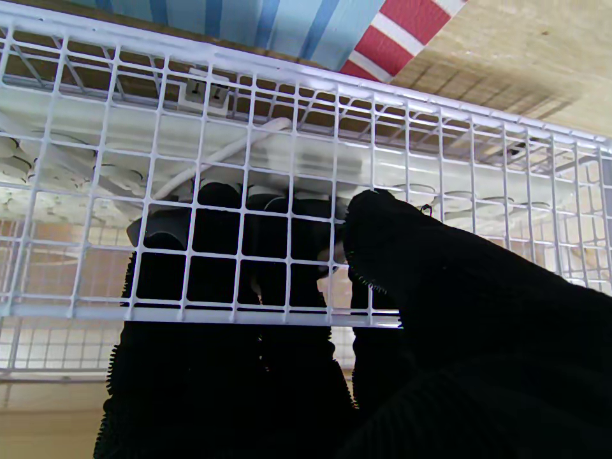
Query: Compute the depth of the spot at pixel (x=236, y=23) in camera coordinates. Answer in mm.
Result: 125 mm
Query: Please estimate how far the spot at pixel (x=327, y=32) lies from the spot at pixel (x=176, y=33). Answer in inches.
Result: 2.2 in
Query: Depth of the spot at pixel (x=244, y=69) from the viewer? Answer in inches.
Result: 4.8 in
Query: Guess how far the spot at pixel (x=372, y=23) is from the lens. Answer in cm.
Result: 12.0 cm
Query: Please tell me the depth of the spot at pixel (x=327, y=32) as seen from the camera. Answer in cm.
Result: 12.5 cm
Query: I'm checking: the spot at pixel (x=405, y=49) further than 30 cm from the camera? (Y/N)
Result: N
